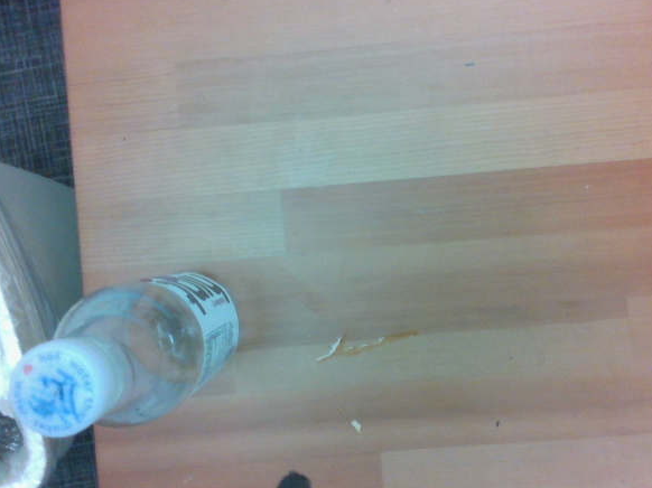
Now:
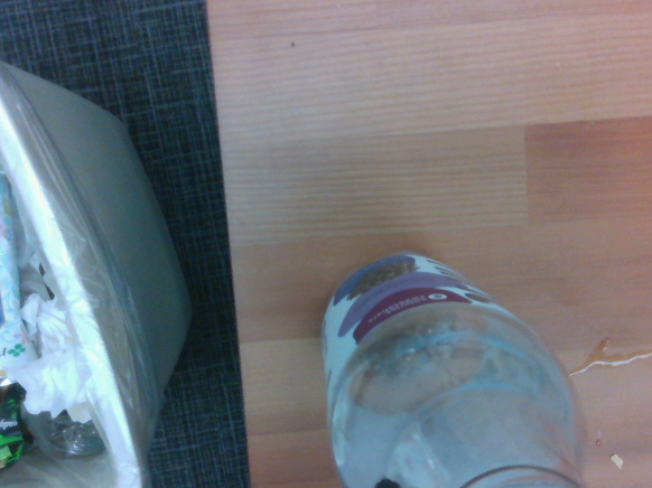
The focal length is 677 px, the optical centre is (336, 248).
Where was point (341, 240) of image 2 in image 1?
[157, 266]
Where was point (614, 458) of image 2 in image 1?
[354, 423]
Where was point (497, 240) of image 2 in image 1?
[265, 266]
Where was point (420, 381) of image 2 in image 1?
[84, 313]
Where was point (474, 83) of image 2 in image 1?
[245, 162]
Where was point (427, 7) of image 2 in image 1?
[212, 114]
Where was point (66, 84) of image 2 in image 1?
[55, 171]
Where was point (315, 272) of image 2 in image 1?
hidden
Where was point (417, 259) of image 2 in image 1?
[184, 273]
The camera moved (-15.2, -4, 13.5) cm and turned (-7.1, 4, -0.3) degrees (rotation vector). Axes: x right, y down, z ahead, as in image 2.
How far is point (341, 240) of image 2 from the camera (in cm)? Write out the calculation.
Same point in image 1: (157, 266)
Lens distortion: small
Corrected for the turn = (157, 266) rotated by (7.1, -4, 0.3) degrees = (105, 180)
Shift in x = 105 - 341 = -236 px
Pixels from centre = 105 - 336 = -231 px
Depth = (focal length × move right - pixels from centre × move ahead) / shift = (677 × (-15.2) - (-231) × 13.5) / (-236) = (-10290.4 - (-3118.5)) / (-236) = -7171.9 / (-236) = 30.4 cm
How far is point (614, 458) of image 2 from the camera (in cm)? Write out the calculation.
Same point in image 1: (354, 423)
Lens distortion: small
Corrected for the turn = (354, 423) rotated by (7.1, -4, 0.3) degrees = (306, 336)
Shift in x = 306 - 614 = -308 px
Pixels from centre = 306 - 336 = -30 px
Depth = (focal length × move right - pixels from centre × move ahead) / shift = (677 × (-15.2) - (-30) × 13.5) / (-308) = (-10290.4 - (-405)) / (-308) = -9885.4 / (-308) = 32.1 cm
